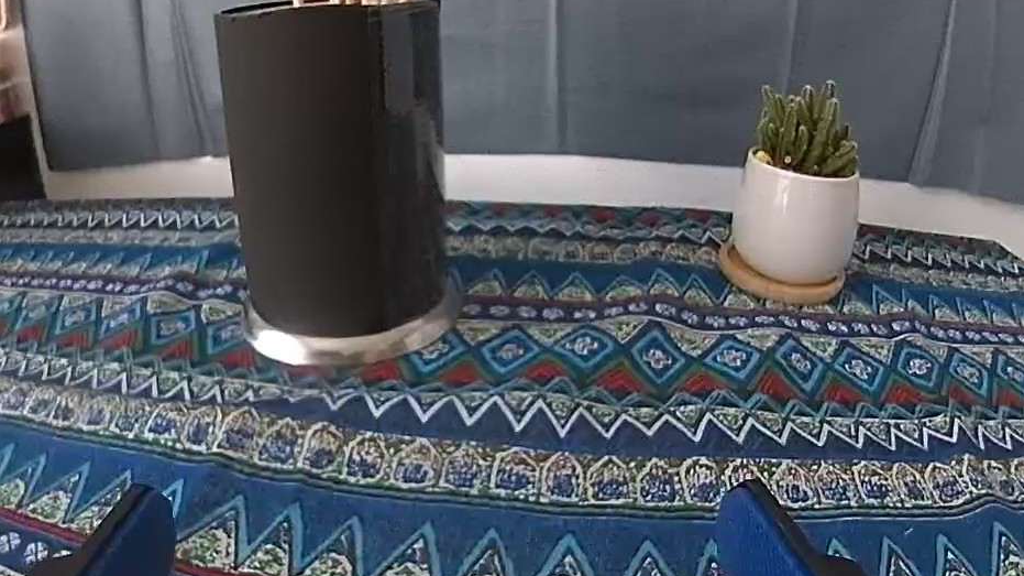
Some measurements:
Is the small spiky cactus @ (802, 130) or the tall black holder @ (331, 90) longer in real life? tall black holder
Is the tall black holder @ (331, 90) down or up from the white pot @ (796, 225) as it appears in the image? up
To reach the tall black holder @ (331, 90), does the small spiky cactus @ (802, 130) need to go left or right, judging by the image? left
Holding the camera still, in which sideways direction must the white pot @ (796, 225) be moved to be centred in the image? left
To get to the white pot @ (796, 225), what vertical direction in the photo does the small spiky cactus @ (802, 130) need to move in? down
